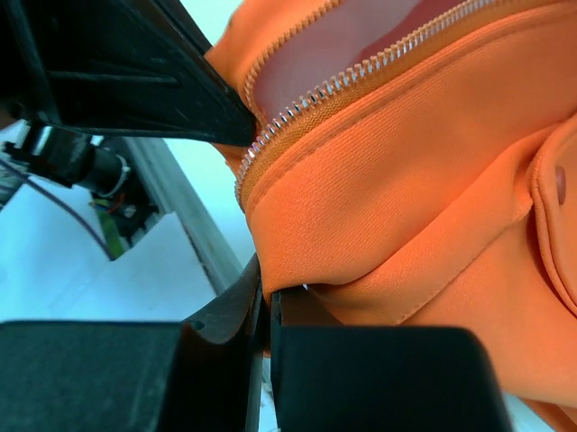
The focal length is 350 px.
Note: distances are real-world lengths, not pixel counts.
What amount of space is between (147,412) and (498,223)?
0.415ft

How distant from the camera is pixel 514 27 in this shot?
0.107 metres

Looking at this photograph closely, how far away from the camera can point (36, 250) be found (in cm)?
60.3

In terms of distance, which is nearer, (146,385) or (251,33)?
(146,385)

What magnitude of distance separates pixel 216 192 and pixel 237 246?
0.263 ft

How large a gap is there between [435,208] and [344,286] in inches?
1.60

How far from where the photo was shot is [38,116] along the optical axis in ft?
0.464

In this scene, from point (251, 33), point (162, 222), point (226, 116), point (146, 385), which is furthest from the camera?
point (162, 222)

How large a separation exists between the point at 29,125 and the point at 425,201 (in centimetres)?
45.5

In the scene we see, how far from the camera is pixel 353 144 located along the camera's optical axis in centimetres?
9.9

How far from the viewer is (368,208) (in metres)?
0.104

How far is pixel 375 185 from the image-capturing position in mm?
104

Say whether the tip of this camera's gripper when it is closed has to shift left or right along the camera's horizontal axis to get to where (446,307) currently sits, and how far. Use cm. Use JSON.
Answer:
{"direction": "right", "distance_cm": 6.2}

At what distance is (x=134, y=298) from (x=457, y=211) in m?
0.421

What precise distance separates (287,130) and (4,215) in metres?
0.849

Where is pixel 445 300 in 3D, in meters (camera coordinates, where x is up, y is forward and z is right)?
(-0.028, 0.123, 0.055)

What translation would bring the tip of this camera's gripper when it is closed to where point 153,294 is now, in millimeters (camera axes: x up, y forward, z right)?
(-72, 277, -157)

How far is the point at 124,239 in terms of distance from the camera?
0.489m

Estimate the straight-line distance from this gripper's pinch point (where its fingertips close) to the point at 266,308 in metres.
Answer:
0.062

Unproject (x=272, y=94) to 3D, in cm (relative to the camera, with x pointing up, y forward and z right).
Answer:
(4.3, 11.8, -0.5)

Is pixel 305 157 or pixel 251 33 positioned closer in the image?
pixel 305 157

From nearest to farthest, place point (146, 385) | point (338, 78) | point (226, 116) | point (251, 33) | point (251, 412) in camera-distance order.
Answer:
1. point (146, 385)
2. point (251, 412)
3. point (338, 78)
4. point (251, 33)
5. point (226, 116)

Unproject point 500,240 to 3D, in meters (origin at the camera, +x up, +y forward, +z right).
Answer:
(-0.007, 0.129, 0.078)

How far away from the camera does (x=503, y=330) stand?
5.19 inches

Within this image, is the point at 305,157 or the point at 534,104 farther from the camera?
the point at 534,104

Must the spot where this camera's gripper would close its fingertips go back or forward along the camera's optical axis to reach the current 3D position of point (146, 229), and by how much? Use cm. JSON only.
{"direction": "forward", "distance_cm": 32.5}

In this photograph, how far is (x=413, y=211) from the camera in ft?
0.363
